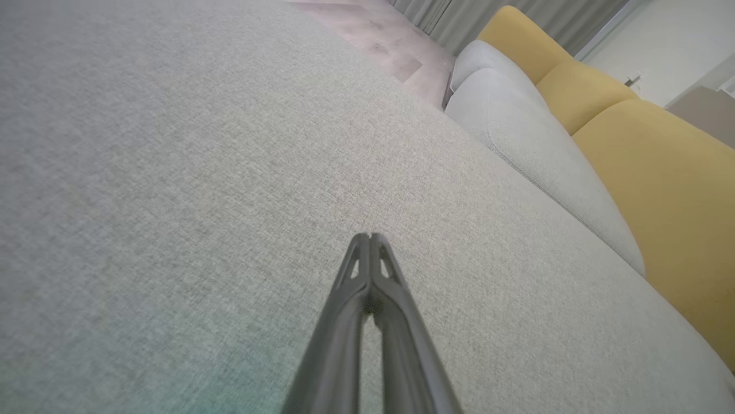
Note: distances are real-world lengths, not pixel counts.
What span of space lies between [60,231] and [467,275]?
0.204 meters

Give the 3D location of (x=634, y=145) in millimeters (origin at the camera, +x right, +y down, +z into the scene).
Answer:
(1021, -286, 1032)

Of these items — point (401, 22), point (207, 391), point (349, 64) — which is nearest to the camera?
point (207, 391)

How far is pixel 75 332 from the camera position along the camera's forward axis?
8.8 centimetres

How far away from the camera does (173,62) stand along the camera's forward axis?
0.173 meters

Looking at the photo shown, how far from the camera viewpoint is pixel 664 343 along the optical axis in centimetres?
28.7

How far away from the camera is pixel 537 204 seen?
335mm

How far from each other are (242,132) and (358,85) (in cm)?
15.8

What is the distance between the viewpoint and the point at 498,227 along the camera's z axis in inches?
9.53

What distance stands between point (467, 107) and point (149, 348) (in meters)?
1.003

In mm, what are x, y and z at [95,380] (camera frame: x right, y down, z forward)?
(-88, 52, 85)

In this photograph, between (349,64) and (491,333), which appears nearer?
(491,333)

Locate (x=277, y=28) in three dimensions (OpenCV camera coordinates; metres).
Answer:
(-0.093, -0.196, 0.282)

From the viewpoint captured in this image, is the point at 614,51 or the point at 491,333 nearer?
the point at 491,333

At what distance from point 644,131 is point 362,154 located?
137.9 centimetres

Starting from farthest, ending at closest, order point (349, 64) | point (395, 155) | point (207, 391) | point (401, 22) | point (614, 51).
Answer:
1. point (401, 22)
2. point (614, 51)
3. point (349, 64)
4. point (395, 155)
5. point (207, 391)

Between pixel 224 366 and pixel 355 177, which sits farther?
pixel 355 177

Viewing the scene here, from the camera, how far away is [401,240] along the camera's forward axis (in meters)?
0.176

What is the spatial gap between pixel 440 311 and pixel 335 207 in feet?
0.280

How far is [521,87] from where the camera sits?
49.42 inches

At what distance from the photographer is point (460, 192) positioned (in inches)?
9.72

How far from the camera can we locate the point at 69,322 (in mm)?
89
